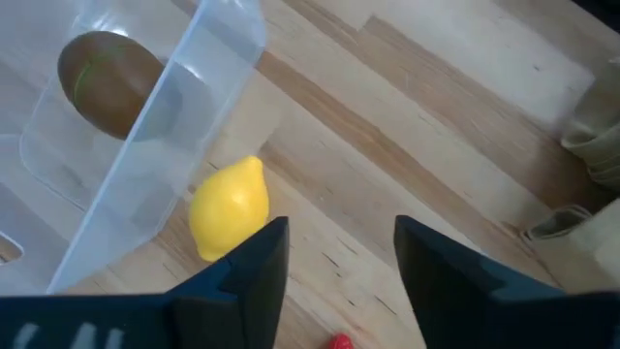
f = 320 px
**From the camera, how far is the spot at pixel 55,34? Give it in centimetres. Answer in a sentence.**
From the lens, the spot at pixel 55,34 is about 21.9 centimetres away.

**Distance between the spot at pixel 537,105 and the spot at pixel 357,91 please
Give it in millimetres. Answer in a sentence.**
Between the spot at pixel 537,105 and the spot at pixel 357,91, the distance is 105 millimetres.

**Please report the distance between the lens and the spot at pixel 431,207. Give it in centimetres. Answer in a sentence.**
The camera is separated from the spot at pixel 431,207 by 19.3 centimetres.

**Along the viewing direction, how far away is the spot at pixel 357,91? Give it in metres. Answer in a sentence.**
The spot at pixel 357,91 appears at a camera distance of 0.195 metres.

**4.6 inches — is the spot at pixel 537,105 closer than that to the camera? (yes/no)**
no

